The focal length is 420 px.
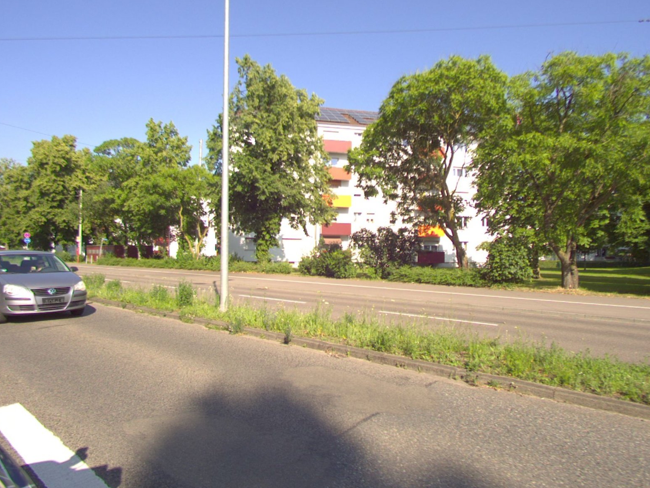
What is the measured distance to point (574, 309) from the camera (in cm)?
1078

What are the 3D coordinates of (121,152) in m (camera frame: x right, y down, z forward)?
(-18.64, -8.10, 38.00)

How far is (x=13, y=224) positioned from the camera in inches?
2578

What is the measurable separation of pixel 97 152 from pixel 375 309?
39.7m

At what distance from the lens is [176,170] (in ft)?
107

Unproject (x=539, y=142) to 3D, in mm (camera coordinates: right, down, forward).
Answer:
(7531, -3478, 14673)

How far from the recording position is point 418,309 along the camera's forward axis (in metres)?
10.9

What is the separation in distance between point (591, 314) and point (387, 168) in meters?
10.8

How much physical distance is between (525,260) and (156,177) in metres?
26.8

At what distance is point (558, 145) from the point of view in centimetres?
1508

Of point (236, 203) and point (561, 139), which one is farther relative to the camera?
point (236, 203)

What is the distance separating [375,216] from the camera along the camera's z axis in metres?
42.9

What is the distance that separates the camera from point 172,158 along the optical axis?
3447cm

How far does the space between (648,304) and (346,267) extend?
13045 mm

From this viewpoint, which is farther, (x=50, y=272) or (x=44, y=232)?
(x=44, y=232)

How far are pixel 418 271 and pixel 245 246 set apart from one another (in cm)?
2425

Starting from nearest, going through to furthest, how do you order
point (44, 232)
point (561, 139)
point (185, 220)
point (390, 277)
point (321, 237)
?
point (561, 139) → point (390, 277) → point (185, 220) → point (321, 237) → point (44, 232)

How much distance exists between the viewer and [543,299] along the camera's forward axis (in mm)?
12936

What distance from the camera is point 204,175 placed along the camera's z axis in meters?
33.5

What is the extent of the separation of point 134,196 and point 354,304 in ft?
101

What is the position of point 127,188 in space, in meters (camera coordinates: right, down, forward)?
(-17.72, -4.79, 37.34)

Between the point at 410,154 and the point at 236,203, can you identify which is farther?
the point at 236,203

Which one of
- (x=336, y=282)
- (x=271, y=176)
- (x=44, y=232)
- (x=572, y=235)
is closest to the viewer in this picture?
(x=572, y=235)
